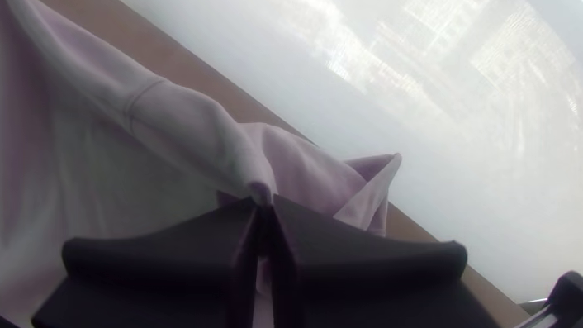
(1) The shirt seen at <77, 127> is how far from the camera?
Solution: 6.1 inches.
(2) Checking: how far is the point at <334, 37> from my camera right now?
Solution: 15.6 inches.
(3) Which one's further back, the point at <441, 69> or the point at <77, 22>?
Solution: The point at <441, 69>.
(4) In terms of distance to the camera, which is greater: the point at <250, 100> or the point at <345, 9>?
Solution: The point at <345, 9>.
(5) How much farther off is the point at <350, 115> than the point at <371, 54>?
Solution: 4.0 inches.
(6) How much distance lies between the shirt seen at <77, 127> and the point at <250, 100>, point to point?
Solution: 5.3 inches.
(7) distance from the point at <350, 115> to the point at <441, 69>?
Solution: 7.4 inches.
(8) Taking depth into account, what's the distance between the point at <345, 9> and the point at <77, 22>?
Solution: 13.4 inches.
